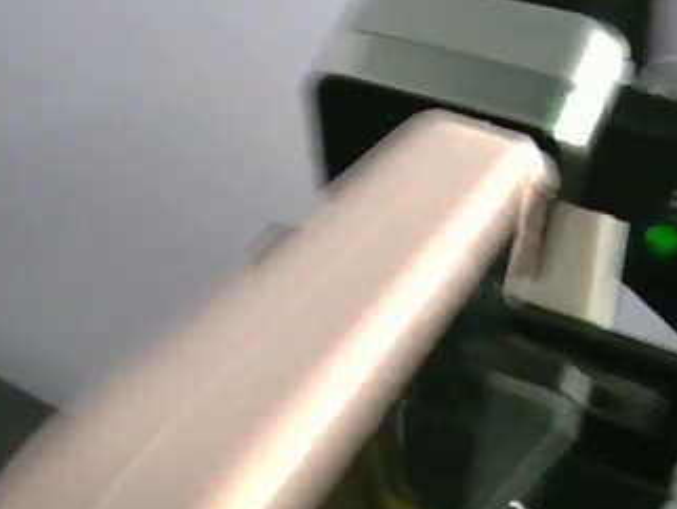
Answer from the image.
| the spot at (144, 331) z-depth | 681 millimetres |
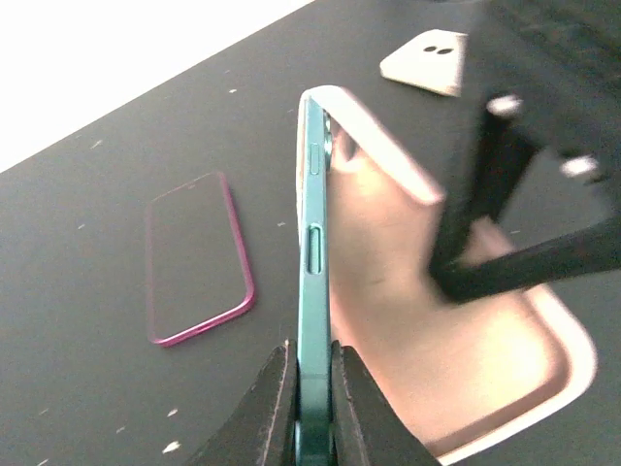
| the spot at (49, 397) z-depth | 235 millimetres |
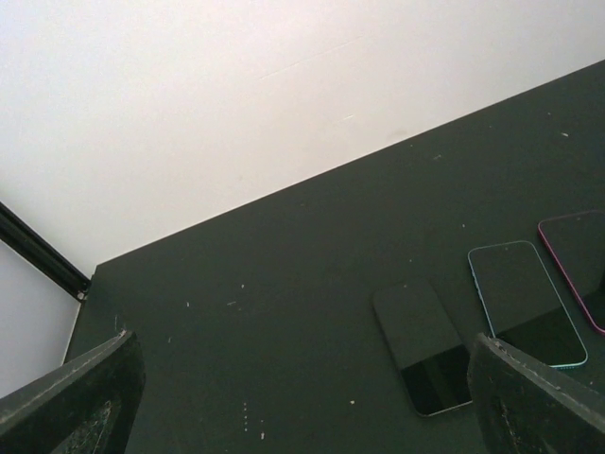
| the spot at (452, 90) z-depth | 606 millimetres |
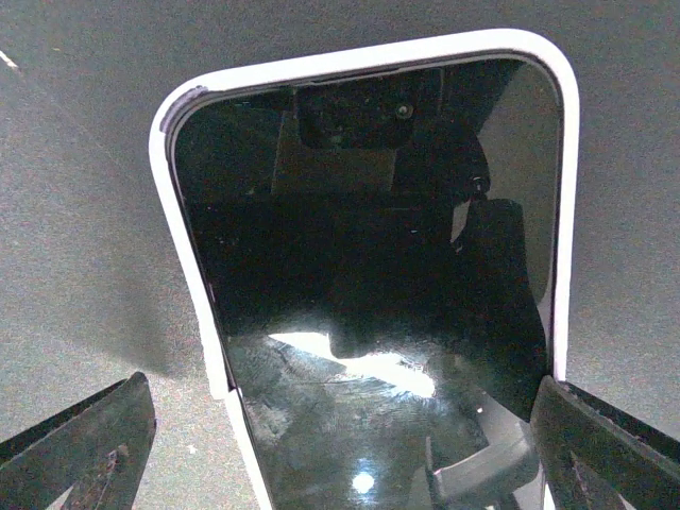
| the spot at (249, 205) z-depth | 85 millimetres |
